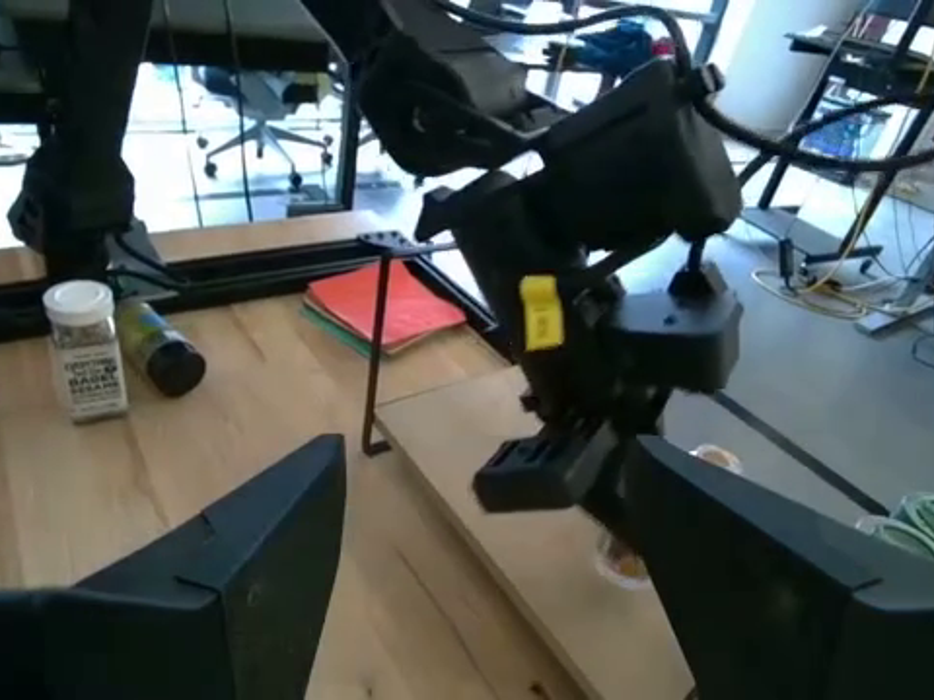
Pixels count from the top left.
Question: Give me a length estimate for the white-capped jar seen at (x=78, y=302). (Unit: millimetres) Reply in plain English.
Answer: I'd say 110 mm.

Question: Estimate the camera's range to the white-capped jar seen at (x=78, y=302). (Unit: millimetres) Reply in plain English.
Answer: About 452 mm.

